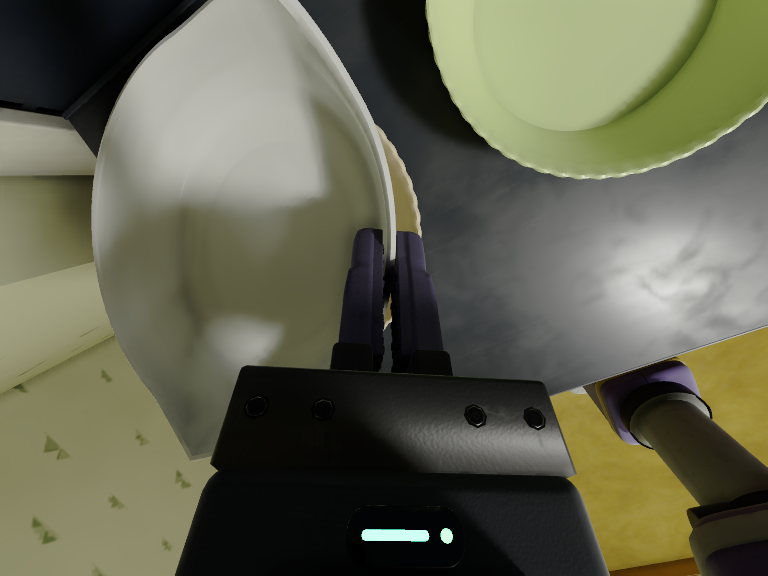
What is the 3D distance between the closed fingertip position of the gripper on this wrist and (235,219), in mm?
83

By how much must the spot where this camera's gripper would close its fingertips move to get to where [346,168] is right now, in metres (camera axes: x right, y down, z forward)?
(-0.018, -0.036, 0.013)

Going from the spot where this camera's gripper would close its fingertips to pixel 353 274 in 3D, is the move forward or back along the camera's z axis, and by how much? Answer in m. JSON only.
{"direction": "back", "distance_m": 0.025}

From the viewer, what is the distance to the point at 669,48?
0.16m

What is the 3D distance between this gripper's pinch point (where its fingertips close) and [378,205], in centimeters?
2.2

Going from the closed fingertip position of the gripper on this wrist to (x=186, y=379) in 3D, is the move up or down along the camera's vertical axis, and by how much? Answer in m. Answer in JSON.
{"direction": "down", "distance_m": 0.065}

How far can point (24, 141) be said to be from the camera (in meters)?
0.21

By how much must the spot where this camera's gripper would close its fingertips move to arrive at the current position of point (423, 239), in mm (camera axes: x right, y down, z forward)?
(26, -16, 86)

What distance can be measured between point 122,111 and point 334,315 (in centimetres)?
11.6

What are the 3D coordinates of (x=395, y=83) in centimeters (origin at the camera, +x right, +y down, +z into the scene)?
(0.7, -12.0, 18.7)

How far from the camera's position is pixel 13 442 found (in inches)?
48.49

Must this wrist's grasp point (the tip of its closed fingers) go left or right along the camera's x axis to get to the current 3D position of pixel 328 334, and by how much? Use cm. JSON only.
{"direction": "left", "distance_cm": 3.1}

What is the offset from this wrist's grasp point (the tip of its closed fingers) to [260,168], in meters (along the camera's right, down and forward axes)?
(-0.059, -0.039, 0.021)

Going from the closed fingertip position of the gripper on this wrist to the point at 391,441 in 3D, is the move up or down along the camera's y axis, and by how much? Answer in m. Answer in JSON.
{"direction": "down", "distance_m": 0.047}

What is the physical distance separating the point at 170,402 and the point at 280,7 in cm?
17.0

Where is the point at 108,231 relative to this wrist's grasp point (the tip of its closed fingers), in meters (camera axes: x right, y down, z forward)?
(-0.119, -0.007, 0.007)

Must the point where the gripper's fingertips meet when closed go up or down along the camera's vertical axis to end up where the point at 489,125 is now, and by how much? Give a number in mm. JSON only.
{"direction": "up", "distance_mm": 64}

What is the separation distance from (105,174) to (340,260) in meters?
0.10

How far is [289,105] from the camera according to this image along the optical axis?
0.14m

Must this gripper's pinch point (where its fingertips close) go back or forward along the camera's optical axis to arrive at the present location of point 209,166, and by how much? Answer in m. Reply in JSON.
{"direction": "forward", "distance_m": 0.023}
